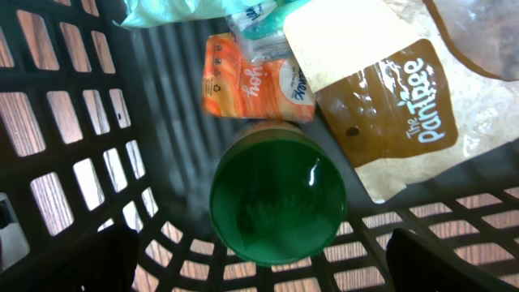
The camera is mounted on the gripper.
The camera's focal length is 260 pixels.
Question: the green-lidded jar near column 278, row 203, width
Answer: around 6.7 centimetres

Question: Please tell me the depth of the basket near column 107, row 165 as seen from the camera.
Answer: around 15.0 centimetres

